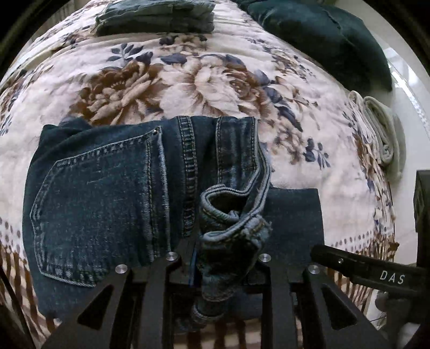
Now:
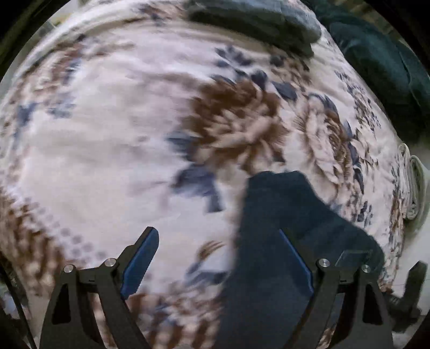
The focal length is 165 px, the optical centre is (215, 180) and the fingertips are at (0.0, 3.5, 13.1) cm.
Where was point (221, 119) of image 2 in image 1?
[99, 96]
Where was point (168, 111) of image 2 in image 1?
[64, 104]
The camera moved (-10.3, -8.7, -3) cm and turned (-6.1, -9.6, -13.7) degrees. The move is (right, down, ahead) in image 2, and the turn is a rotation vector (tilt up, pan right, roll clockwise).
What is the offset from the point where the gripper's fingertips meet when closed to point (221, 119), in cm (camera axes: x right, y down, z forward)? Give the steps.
Same point in image 1: (99, 96)
Lens distortion: too large to triangulate
Estimated depth ≈ 19.7 cm
Right of the camera ≈ 0.7 cm
Down from the camera ≈ -7.7 cm
From the fingertips = (right, down, depth) − fingertips = (0.7, -7.7, 19.7) − (0.0, 3.5, 13.1) = (0.7, -11.2, 6.6) cm
Would closing now pinch that exact spot? no
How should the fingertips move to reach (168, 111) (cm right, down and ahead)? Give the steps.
Same point in image 1: (64, 104)
Lens distortion: too large to triangulate
Estimated depth ≈ 18.8 cm
Right of the camera ≈ -5.9 cm
Down from the camera ≈ -8.7 cm
From the fingertips = (right, down, depth) − fingertips = (-5.9, -8.7, 18.8) − (0.0, 3.5, 13.1) = (-5.9, -12.2, 5.7) cm
Would closing now pinch that exact spot? no
